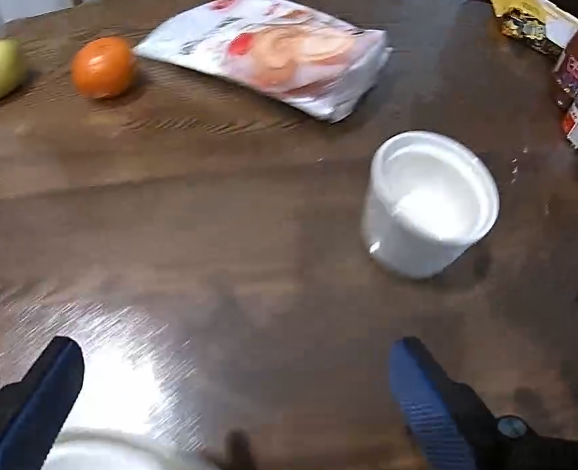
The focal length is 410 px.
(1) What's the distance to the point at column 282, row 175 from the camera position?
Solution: Its depth is about 31.4 cm.
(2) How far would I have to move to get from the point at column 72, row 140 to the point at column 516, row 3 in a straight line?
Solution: Close to 60.3 cm.
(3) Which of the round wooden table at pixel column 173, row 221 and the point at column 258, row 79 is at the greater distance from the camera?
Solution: The point at column 258, row 79, I'd say.
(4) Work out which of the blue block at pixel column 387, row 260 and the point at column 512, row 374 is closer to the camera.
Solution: I can't find the blue block in this picture.
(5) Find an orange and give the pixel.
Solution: column 103, row 67
